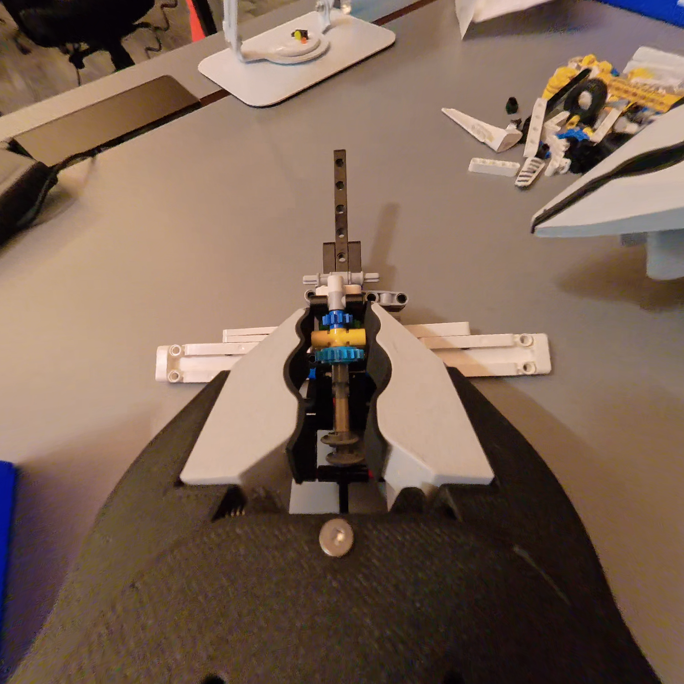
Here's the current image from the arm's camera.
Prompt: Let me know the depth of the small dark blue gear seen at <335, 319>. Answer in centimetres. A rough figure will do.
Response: Depth: 13 centimetres.

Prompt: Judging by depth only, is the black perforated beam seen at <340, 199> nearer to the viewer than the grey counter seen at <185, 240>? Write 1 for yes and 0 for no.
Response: 1

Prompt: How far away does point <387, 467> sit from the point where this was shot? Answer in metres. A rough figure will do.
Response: Estimated at 0.07 metres.

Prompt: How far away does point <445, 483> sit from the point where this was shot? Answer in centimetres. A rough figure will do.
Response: Its depth is about 6 centimetres.

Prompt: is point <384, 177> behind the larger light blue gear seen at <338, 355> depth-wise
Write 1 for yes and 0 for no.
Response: 1

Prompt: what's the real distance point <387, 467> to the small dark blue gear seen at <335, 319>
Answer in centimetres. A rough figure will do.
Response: About 7 centimetres apart.

